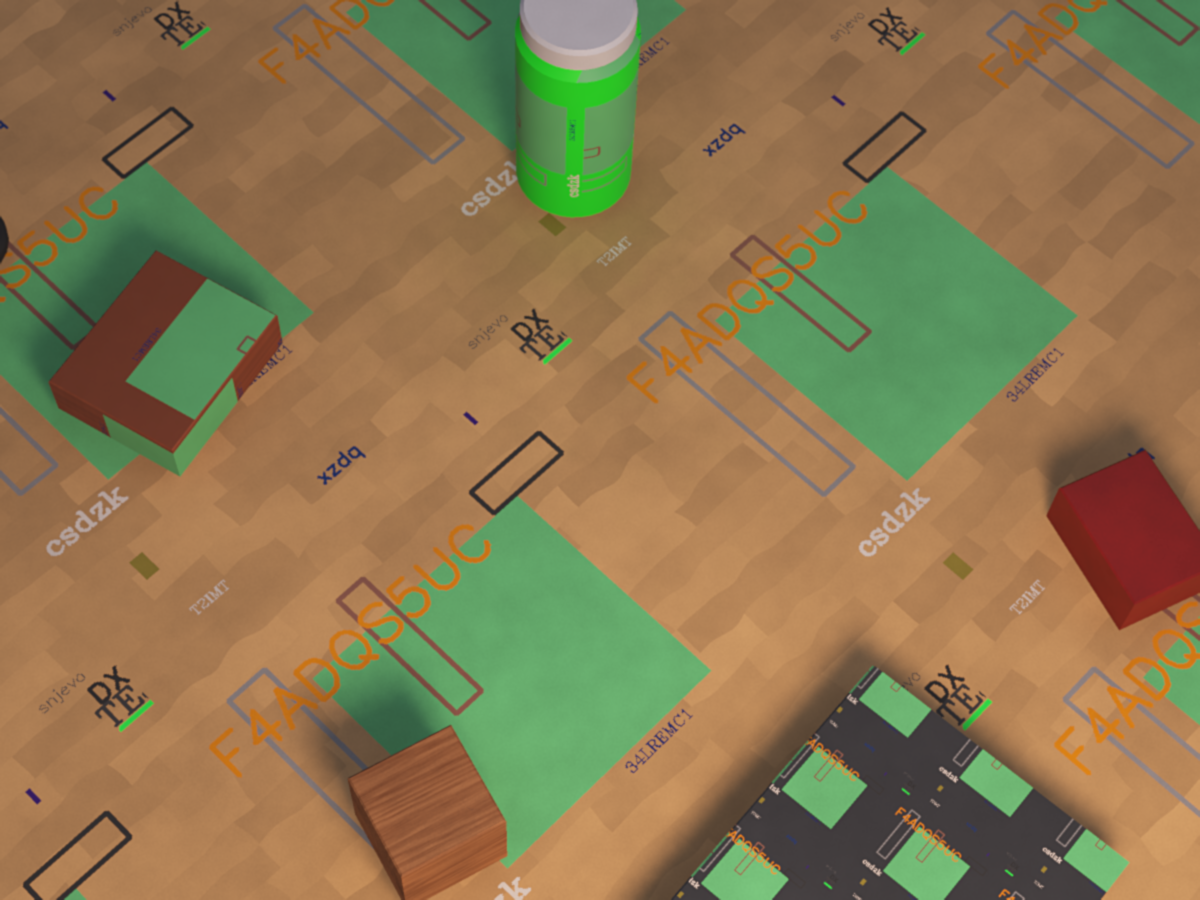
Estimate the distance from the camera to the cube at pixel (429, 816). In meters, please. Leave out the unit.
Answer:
1.007
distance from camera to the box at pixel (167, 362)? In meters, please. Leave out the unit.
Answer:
1.139
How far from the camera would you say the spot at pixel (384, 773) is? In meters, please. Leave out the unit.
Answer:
1.016
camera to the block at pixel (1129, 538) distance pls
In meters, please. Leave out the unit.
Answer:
1.104
